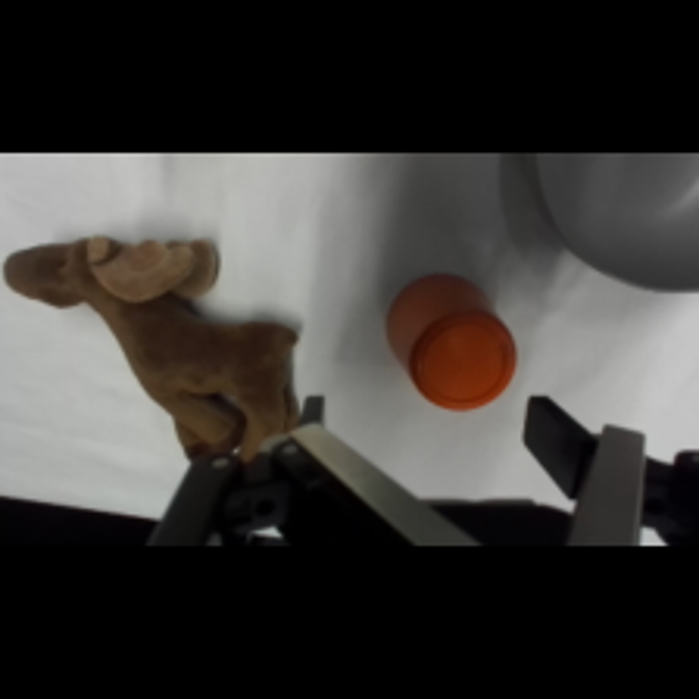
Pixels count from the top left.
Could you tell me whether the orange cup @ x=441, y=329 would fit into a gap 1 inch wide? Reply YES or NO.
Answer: NO.
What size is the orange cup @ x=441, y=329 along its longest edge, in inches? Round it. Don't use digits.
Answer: Four inches.
